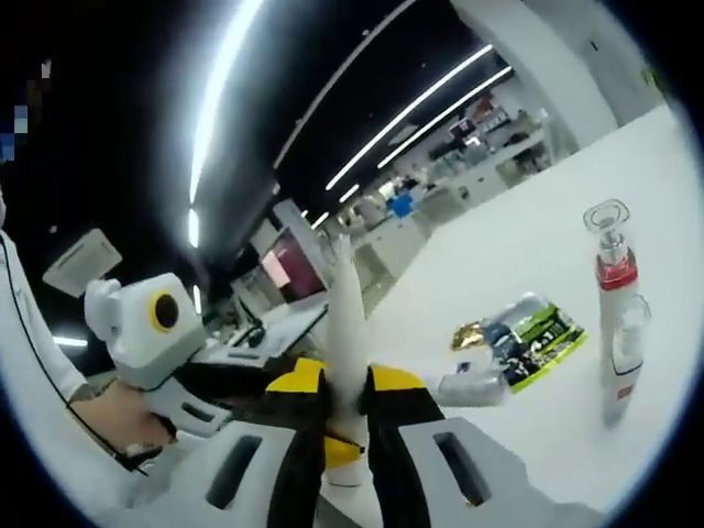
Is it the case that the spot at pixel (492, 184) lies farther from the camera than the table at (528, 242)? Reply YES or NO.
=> YES.
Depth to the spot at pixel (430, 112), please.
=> 415.9 cm.
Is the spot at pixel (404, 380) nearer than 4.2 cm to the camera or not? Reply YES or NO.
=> NO.
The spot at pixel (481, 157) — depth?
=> 330.6 cm.
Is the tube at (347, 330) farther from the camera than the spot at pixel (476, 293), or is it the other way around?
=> The spot at pixel (476, 293).
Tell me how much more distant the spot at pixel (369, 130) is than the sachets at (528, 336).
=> 390.9 cm.
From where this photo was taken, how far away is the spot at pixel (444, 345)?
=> 36.2 cm.
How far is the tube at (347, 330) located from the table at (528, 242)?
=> 53.3 cm.
